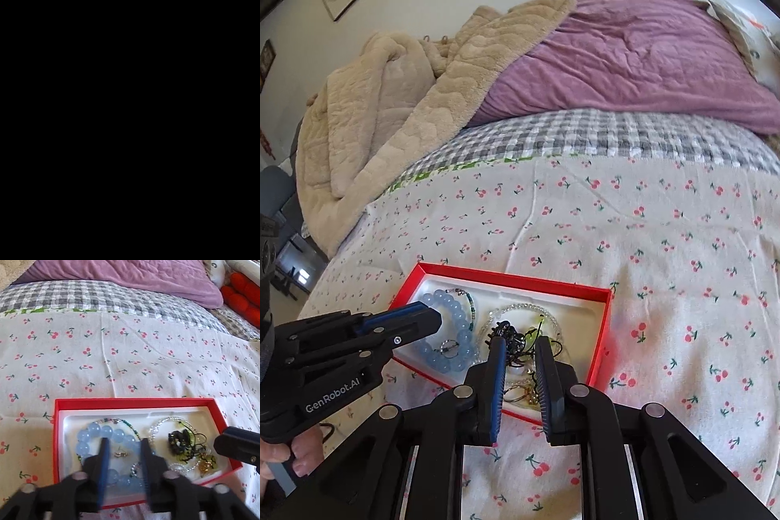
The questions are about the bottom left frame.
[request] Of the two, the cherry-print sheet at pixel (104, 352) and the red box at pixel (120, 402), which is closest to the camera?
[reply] red box
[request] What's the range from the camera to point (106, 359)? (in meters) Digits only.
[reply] 0.259
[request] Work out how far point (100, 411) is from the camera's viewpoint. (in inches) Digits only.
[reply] 6.1
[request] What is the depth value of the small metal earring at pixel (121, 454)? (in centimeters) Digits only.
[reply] 14.0
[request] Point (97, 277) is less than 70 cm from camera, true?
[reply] Yes
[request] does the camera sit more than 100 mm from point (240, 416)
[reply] Yes
